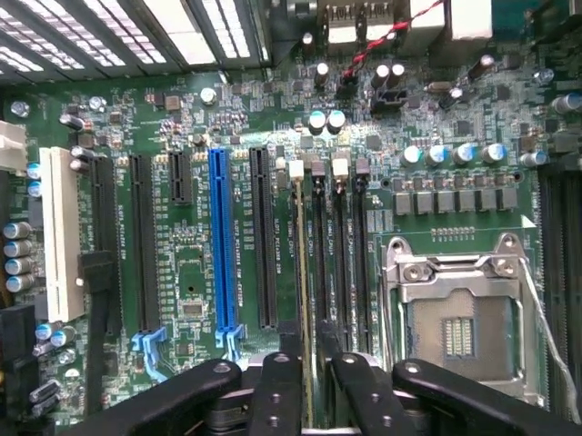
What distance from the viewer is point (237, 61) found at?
178mm

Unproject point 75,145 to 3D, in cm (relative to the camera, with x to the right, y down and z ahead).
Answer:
(-11.3, -4.0, 18.7)

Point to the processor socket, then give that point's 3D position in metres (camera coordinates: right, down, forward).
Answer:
(459,318), at (0.085, 0.048, 0.179)

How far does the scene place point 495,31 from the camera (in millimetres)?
179

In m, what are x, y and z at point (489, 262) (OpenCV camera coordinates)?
(0.100, 0.020, 0.178)

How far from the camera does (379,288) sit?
181 millimetres

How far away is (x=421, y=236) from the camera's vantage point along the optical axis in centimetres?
18.2

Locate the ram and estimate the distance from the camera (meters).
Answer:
(300,273), 0.181 meters

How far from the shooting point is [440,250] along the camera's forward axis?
18.1cm

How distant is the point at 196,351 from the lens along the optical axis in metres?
0.186

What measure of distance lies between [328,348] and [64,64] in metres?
0.176

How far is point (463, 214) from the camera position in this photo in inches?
7.14

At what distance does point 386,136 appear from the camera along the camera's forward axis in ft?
0.600

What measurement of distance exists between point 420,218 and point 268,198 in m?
0.078

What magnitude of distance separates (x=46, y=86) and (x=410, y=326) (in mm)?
228

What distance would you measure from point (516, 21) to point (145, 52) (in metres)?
0.180
